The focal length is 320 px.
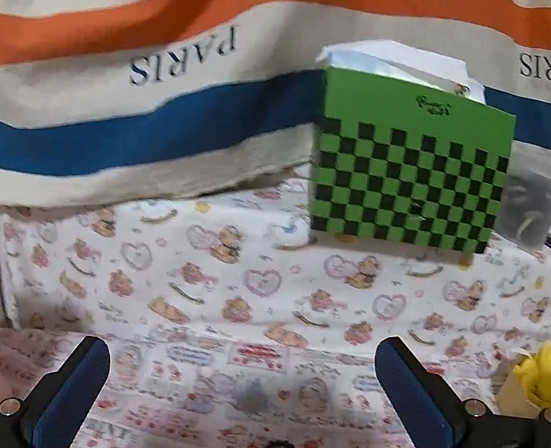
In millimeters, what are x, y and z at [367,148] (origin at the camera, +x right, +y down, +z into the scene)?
(72, -58, 235)

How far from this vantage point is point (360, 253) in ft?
0.947

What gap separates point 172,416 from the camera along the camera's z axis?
21.4 cm

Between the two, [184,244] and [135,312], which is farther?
[135,312]

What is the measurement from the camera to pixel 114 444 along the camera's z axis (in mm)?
174

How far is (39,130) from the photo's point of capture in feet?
0.881

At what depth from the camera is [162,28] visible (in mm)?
266

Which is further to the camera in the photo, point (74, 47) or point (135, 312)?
point (135, 312)

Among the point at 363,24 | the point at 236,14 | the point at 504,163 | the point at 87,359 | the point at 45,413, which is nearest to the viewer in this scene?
the point at 45,413

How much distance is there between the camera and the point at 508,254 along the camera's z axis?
0.917 feet

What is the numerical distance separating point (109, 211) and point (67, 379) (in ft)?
0.844

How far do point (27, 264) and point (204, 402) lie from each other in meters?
0.292

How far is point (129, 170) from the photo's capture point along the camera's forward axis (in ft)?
0.894

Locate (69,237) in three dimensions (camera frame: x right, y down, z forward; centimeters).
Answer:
(-23.2, 1.2, 30.7)

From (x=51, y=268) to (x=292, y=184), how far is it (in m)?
0.318

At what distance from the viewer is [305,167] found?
1.227 ft

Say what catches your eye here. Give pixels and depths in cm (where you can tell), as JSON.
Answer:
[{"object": "clear plastic cup", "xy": [529, 208]}, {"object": "green checkered box", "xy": [410, 172], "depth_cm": 23.8}]

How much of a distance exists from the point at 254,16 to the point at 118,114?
16.5 centimetres
